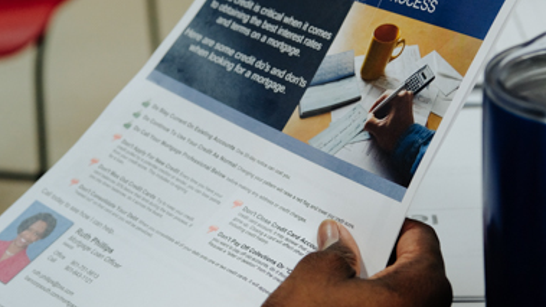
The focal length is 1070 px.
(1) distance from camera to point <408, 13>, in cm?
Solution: 94.0 cm
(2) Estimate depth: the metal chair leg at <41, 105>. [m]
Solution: 2.024 m
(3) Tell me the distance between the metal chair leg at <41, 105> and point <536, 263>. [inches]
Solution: 56.2 in
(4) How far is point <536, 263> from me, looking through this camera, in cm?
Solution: 71.4 cm
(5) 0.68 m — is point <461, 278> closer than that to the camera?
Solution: nope
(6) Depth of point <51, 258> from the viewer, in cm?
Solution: 94.0 cm
